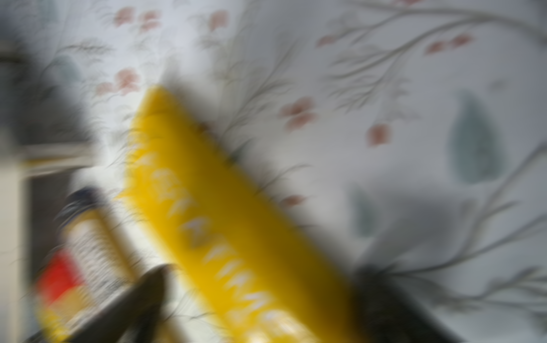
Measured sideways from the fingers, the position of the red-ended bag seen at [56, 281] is 24.9 cm to the left.
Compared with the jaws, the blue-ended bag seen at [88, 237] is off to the left.
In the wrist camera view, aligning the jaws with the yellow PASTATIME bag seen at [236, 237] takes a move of 1.2 cm to the left and 1.7 cm up.
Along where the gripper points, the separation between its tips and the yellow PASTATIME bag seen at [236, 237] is 0.8 cm.
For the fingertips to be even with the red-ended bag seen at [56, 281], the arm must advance 8.9 cm.
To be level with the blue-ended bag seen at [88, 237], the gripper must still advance 7.5 cm.
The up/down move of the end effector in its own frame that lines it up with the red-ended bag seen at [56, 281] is 13.4 cm down.
